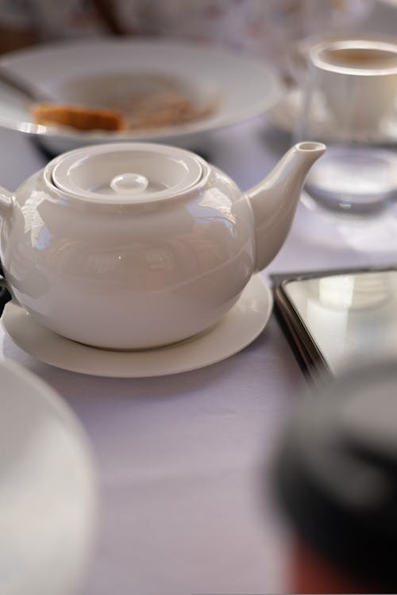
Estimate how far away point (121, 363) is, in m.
0.40
